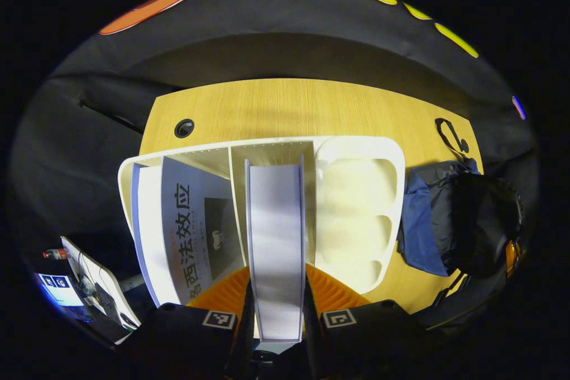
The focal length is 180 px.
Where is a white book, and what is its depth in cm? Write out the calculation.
Position in the image: (273, 182)
Edge pixels: (248, 251), (304, 250)
Size in the image = √((304 - 248)² + (251 - 250)²) = 56 px
Physical size ≈ 3.8 cm
Depth = focal length × physical size / size in the image = 180 × 3.8 / 56 = 12.2 cm
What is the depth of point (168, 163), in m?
0.107
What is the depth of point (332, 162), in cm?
15.6
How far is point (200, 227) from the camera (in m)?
0.148
